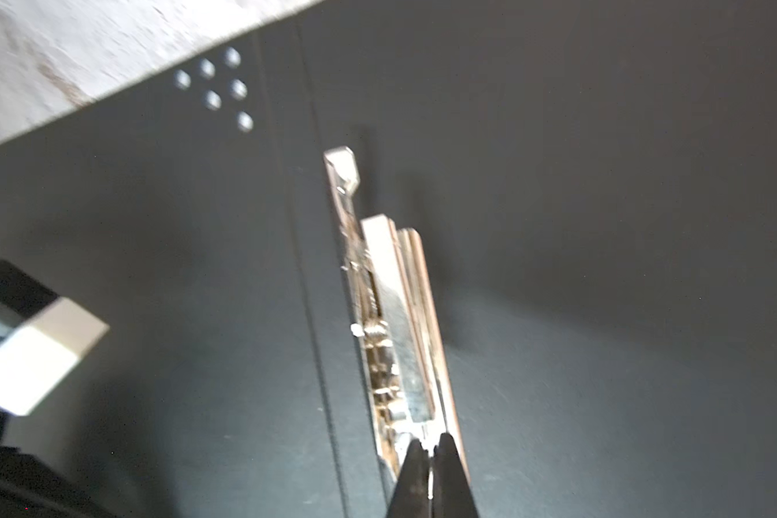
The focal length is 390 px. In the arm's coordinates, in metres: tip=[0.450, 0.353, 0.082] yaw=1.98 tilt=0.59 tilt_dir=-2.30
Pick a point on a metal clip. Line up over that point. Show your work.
Metal clip: pixel (394, 327)
Going straight down, the gripper lands at: (462, 384)
Offset right in the image ≈ -0.021 m
Offset up in the image ≈ 0.023 m
Image right, in the arm's axes = (cos(yaw), sin(yaw)) = (cos(1.98), sin(1.98)) = (-0.398, 0.917)
Image up, in the arm's axes = (-sin(yaw), cos(yaw)) = (-0.917, -0.398)
Move = offset right × image right + offset up × image up = -0.021 × (-0.398, 0.917) + 0.023 × (-0.917, -0.398) = (-0.013, -0.028) m
New position = tip + move = (0.450, 0.353) + (-0.013, -0.028) = (0.437, 0.325) m
Distance to move = √((-0.013)² + (-0.028)²) = 0.031 m
Lined up to begin with (within 0.02 m)? 0.031 ≥ 0.02, so no
